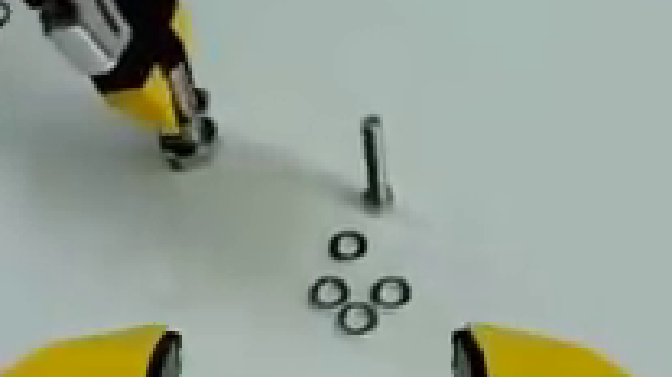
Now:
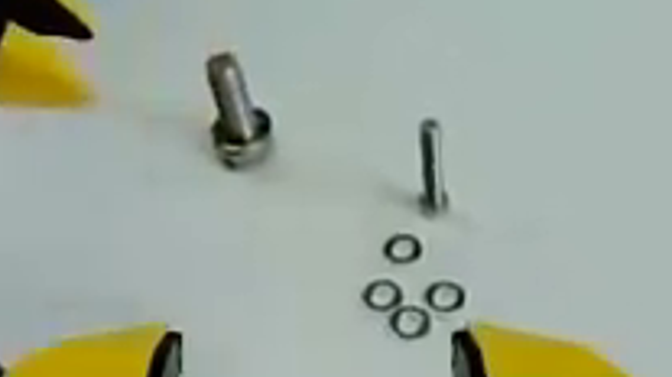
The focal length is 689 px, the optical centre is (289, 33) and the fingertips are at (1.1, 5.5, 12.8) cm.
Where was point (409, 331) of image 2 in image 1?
[357, 327]
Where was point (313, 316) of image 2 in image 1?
[257, 313]
